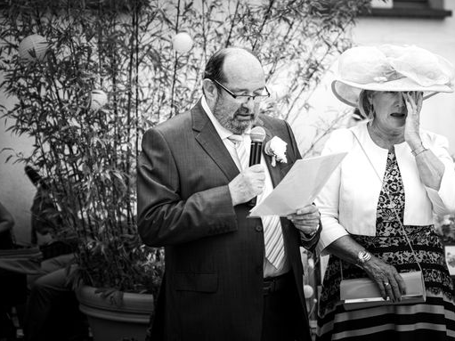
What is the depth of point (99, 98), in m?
4.56
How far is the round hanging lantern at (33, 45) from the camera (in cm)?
449.6
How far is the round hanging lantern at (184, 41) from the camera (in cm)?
474.2
